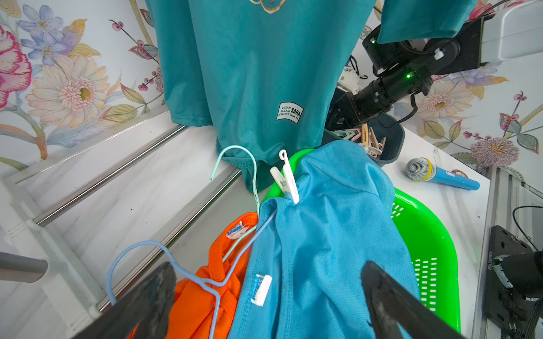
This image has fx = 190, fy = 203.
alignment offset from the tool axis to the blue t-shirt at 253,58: left 23 mm and up 93 mm
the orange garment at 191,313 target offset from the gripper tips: left 70 mm, down 102 mm and forward 35 mm
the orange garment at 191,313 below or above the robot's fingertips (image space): below
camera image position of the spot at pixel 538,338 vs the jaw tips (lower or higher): lower
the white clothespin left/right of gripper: right
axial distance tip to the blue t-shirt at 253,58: 259 mm
